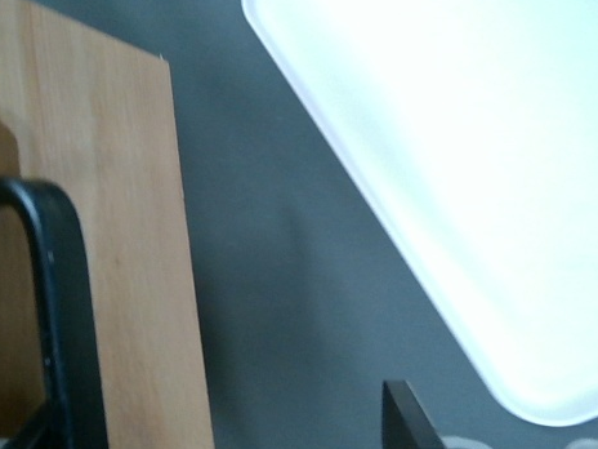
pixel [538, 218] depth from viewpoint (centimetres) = 32.3
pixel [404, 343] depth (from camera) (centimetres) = 36.0
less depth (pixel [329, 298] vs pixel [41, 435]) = pixel [41, 435]
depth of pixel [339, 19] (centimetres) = 36.4
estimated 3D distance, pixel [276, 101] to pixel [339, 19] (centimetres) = 7.5
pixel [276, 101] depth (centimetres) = 38.7
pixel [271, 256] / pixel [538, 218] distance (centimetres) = 18.9
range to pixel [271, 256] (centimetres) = 39.6
